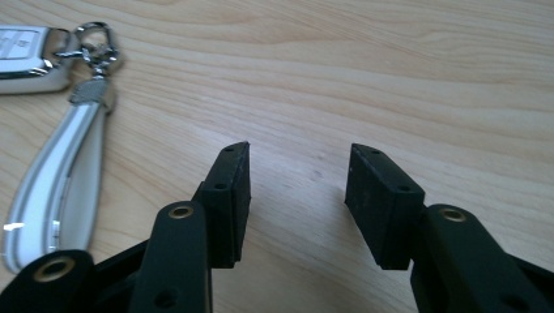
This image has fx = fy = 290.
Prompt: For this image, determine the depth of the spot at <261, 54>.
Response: The camera is 15.6 cm from the spot at <261, 54>.

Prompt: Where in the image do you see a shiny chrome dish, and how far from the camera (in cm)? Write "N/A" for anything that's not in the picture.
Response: N/A

